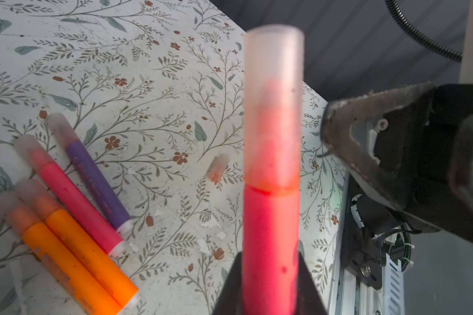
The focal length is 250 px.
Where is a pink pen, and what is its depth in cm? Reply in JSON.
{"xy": [25, 144], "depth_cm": 22.3}
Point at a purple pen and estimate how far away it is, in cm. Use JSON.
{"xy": [113, 210], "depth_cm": 22.8}
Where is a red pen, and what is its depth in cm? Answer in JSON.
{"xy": [265, 278], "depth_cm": 6.0}
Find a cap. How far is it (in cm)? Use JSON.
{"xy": [57, 121], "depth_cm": 25.0}
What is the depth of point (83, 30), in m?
0.34
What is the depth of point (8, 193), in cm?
19.7
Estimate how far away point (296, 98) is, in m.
0.06
